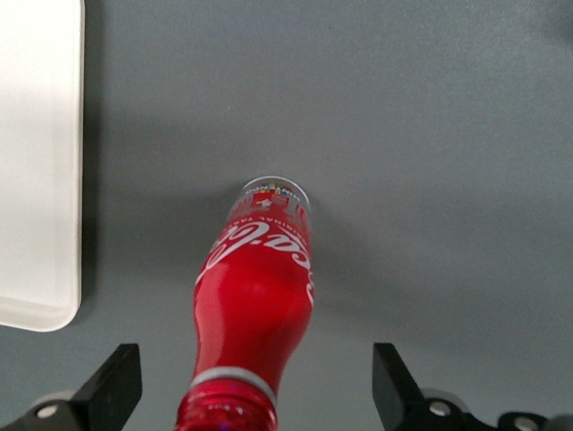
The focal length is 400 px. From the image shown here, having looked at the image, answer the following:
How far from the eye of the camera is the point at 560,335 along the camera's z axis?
0.305 meters

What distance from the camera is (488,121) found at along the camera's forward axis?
250 millimetres

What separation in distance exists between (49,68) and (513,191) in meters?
0.310

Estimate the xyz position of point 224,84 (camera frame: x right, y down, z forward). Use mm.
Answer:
(-38, -82, 245)

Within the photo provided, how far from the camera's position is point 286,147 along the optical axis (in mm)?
258

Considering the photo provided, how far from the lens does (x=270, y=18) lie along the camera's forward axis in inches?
9.12

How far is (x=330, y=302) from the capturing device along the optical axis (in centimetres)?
29.8

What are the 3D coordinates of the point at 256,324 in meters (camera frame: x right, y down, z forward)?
(-0.010, 0.037, 0.133)

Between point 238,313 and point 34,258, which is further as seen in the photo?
point 34,258

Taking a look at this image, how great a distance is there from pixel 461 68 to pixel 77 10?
231 millimetres

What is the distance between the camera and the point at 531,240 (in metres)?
0.278

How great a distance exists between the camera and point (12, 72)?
0.793 feet

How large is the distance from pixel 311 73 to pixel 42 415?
0.214 meters

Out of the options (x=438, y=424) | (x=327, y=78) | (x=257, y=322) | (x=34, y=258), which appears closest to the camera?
(x=438, y=424)

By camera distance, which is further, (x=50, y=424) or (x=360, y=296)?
(x=360, y=296)

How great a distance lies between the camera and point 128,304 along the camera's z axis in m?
0.302

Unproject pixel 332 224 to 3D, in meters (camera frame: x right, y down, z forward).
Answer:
(0.032, 0.006, 0.276)

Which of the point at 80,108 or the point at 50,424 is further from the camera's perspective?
the point at 80,108

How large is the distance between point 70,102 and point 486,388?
0.378 metres

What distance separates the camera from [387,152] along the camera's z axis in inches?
10.16

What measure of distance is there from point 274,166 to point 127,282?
0.471 ft

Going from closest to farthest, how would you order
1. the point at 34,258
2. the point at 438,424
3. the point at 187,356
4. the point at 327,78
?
the point at 438,424
the point at 327,78
the point at 34,258
the point at 187,356

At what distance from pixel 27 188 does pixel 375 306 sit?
264mm
